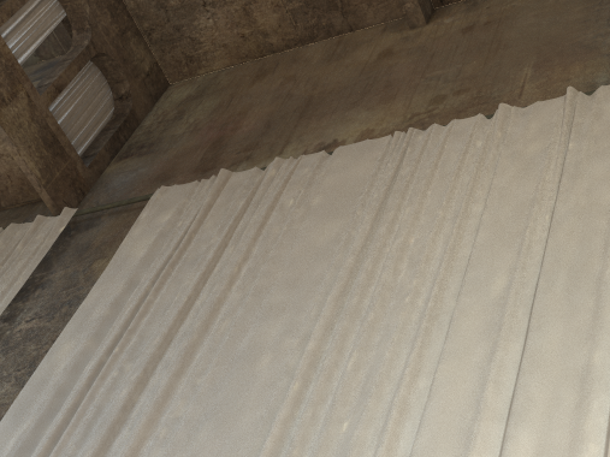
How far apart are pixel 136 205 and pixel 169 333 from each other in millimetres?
2914

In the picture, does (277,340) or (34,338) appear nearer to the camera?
(277,340)

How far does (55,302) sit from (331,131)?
2951 millimetres

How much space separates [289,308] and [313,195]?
1.49m

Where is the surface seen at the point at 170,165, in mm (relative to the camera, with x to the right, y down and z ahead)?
(-1363, -628, 11015)

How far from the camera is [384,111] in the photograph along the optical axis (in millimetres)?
9884

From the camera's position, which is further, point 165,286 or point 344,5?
point 344,5

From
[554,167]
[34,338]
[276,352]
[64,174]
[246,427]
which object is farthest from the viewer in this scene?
[64,174]

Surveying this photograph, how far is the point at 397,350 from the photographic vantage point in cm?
656

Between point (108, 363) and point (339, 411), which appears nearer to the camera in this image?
point (339, 411)

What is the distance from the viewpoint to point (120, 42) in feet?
40.5

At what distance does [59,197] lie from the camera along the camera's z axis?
10956 mm

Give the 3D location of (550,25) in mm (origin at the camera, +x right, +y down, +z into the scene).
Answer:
(2268, -1860, 9854)

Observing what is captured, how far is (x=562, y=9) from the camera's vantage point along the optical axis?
10.0 metres

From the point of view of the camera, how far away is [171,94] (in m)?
12.8

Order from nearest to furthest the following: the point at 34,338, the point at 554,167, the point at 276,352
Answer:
the point at 276,352 < the point at 554,167 < the point at 34,338

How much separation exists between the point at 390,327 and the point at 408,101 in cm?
357

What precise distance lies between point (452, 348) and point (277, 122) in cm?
492

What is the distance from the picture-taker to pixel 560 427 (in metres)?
5.40

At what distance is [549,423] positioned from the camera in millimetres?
5458

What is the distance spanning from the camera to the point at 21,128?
1068cm

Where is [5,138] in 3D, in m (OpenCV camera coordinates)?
(-2.87, -0.84, 10.54)

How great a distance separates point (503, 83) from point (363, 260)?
257 centimetres
